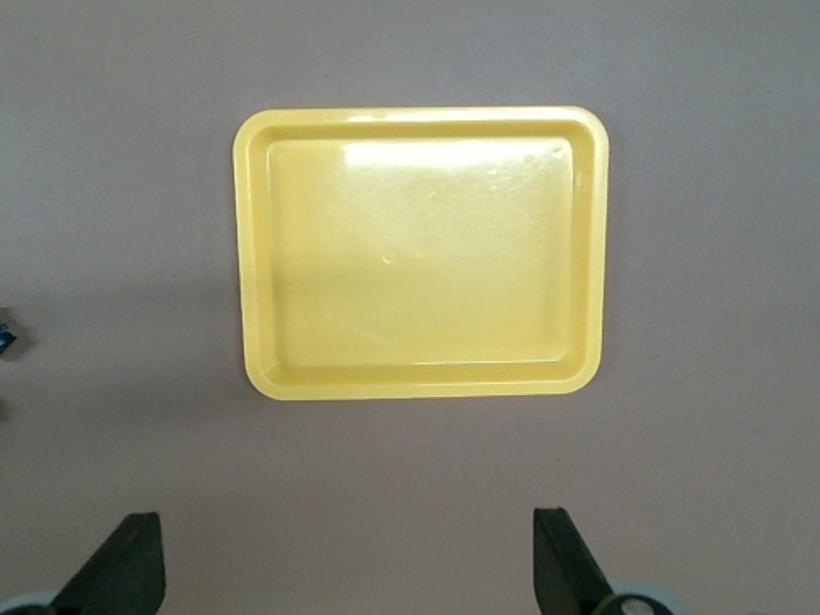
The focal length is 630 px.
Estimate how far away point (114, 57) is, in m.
0.561
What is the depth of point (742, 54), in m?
0.569
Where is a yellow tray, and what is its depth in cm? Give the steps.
Position in the image: (254, 257)
Endpoints: (238, 255), (605, 250)
Size in the image = sqrt((605 - 238)^2 + (255 - 250)^2) = 367 px
Real size ≈ 33.3 cm
Distance from the camera = focal length * real size / size in the image = 630 * 33.3 / 367 = 57.2 cm
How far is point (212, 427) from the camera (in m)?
0.620
